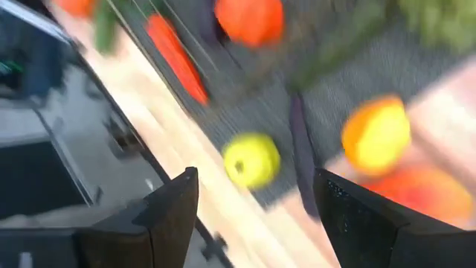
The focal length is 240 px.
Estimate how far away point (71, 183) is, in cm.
207.8
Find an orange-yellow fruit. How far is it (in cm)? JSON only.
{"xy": [375, 130], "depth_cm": 23.4}
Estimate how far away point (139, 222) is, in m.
0.059
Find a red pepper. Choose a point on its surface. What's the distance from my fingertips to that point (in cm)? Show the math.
Where the fingertips would meet: pixel (258, 176), depth ≈ 10.9 cm
Red pepper: pixel (161, 30), depth ≈ 36.2 cm
Forward = object depth - fingertip depth = 36.2 - 10.9 = 25.3 cm
Right of the fingertips ≈ -12.2 cm
Down from the fingertips ≈ -17.6 cm
Total distance = √(forward² + right² + down²) = √(25.3² + (-12.2)² + (-17.6)²) = 33.1 cm
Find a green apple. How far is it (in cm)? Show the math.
Position in the image: (251, 159)
Edge pixels: (224, 160), (280, 160)
Apparent span = 280 - 224 = 56 px
Real span ≈ 7.0 cm
Distance = focal length · real span / apparent span = 240 · 7.0 / 56 = 30.0 cm
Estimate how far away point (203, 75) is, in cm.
37.5
